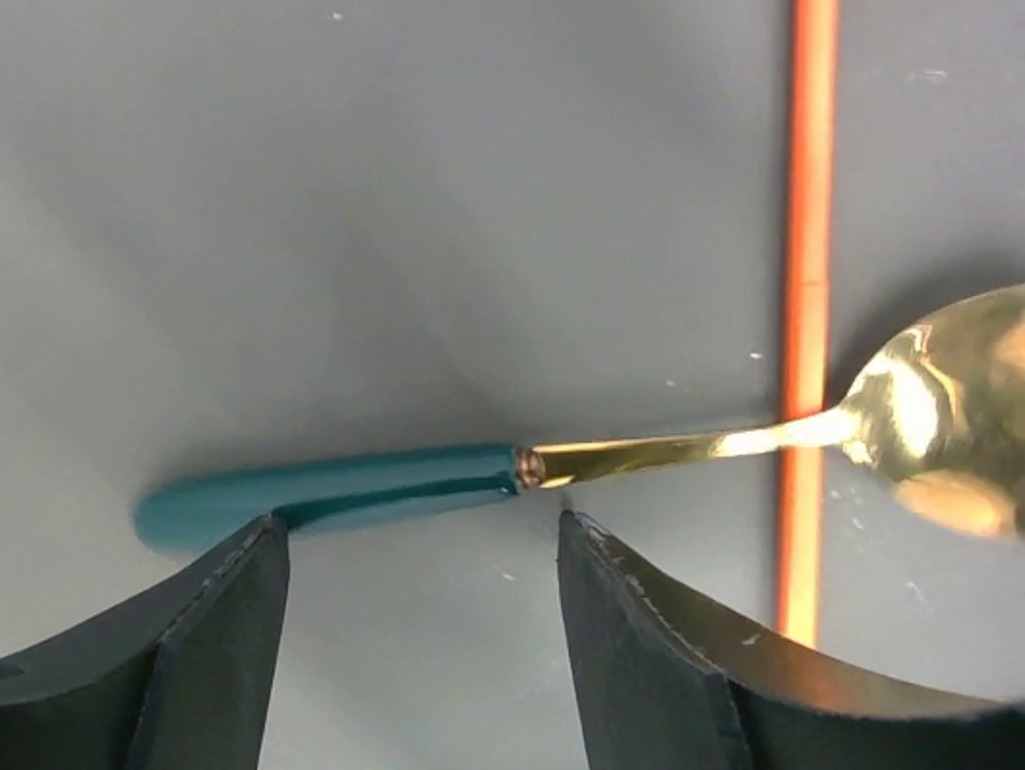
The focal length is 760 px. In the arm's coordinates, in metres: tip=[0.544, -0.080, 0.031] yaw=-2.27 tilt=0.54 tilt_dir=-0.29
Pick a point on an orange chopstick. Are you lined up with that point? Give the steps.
Orange chopstick: at (817, 0)
Where the gripper would land: (427, 521)
Offset right in the image ≈ 0.057 m
Offset up in the image ≈ 0.091 m
Image right, in the arm's axes = (cos(yaw), sin(yaw)) = (cos(-2.27), sin(-2.27)) = (-0.644, -0.765)
Image up, in the arm's axes = (-sin(yaw), cos(yaw)) = (0.765, -0.644)
Move = offset right × image right + offset up × image up = 0.057 × (-0.644, -0.765) + 0.091 × (0.765, -0.644) = (0.033, -0.102) m
Goal = tip + move = (0.544, -0.080) + (0.033, -0.102) = (0.577, -0.182) m
Distance to move = √(0.033² + (-0.102)²) = 0.107 m
Lined up (within 0.02 m)? 0.107 ≥ 0.02, so no
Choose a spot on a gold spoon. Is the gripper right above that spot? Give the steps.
Gold spoon: at (933, 411)
Where the gripper would land: (427, 521)
Offset right in the image ≈ 0.082 m
Offset up in the image ≈ 0.033 m
Image right, in the arm's axes = (cos(yaw), sin(yaw)) = (cos(-2.27), sin(-2.27)) = (-0.644, -0.765)
Image up, in the arm's axes = (-sin(yaw), cos(yaw)) = (0.765, -0.644)
Move = offset right × image right + offset up × image up = 0.082 × (-0.644, -0.765) + 0.033 × (0.765, -0.644) = (-0.028, -0.084) m
Goal = tip + move = (0.544, -0.080) + (-0.028, -0.084) = (0.516, -0.164) m
Distance to move = √((-0.028)² + (-0.084)²) = 0.089 m
Lined up (within 0.02 m)? 0.089 ≥ 0.02, so no
